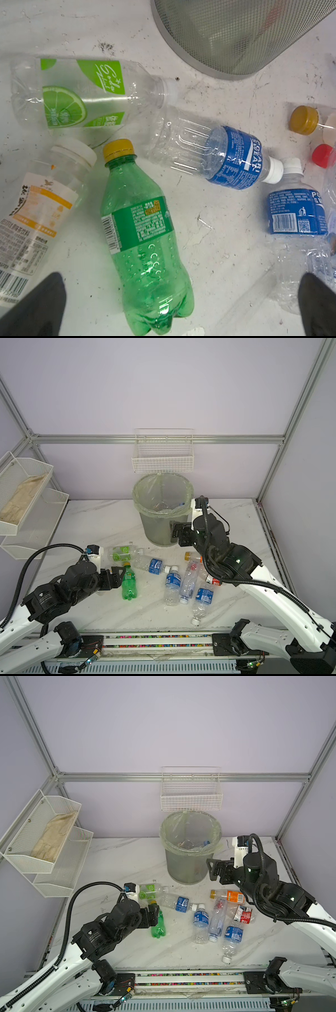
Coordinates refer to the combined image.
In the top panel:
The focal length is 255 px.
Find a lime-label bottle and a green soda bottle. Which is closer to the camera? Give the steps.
Lime-label bottle: pixel (80, 93), depth ≈ 23.2 cm
Green soda bottle: pixel (142, 246), depth ≈ 21.1 cm
Depths: 21.1 < 23.2
Closer to the camera: green soda bottle
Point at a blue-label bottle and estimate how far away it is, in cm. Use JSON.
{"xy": [236, 160], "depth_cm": 27.3}
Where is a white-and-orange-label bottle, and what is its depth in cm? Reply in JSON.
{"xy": [25, 226], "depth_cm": 18.6}
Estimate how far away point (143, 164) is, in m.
0.30
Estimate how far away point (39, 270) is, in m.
0.19
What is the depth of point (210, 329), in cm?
26.8
